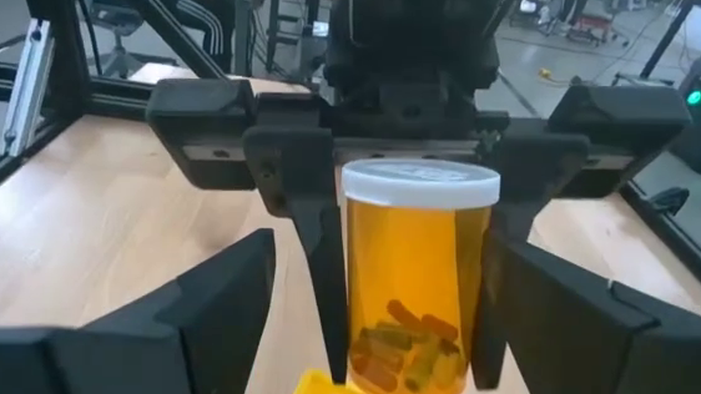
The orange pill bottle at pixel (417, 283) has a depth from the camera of 10 cm.
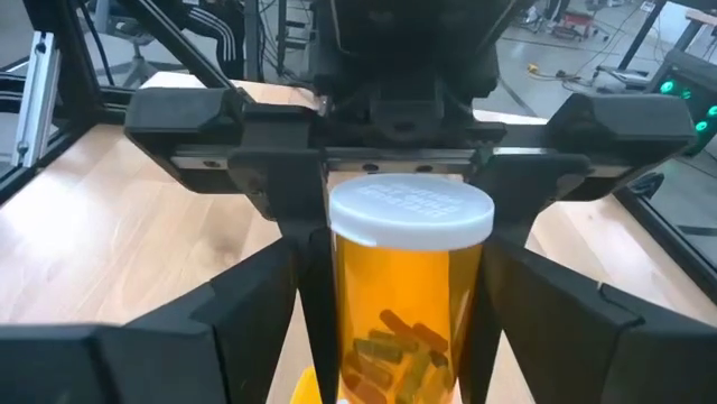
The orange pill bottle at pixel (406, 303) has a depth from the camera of 9 cm.
